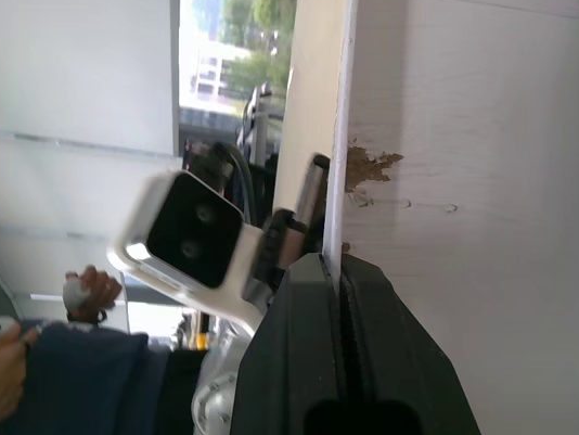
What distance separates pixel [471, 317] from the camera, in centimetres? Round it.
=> 11 cm
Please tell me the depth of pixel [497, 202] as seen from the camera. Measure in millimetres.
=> 120 mm
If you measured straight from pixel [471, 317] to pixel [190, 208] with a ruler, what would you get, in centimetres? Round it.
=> 11 cm
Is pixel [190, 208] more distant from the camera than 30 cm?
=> no
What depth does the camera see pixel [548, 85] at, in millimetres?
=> 135 mm
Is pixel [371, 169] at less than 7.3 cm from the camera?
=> no
